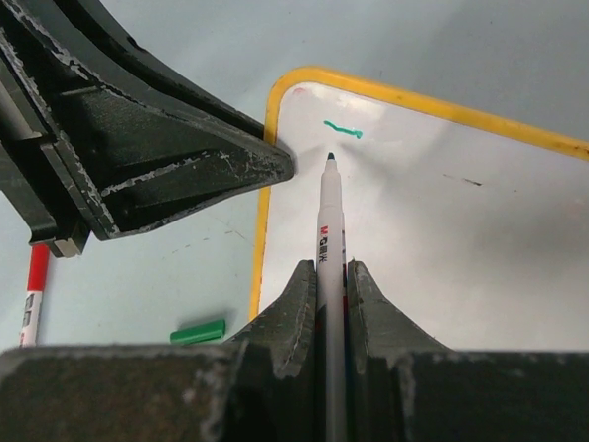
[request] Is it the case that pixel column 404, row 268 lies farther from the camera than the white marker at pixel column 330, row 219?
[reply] yes
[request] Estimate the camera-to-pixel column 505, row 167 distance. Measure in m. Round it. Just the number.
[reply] 0.17
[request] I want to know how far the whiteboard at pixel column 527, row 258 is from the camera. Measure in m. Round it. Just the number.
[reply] 0.18
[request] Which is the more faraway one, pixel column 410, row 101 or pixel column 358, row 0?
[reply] pixel column 358, row 0
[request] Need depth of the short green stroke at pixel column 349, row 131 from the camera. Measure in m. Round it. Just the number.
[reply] 0.18
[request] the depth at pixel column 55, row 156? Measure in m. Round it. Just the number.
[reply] 0.16
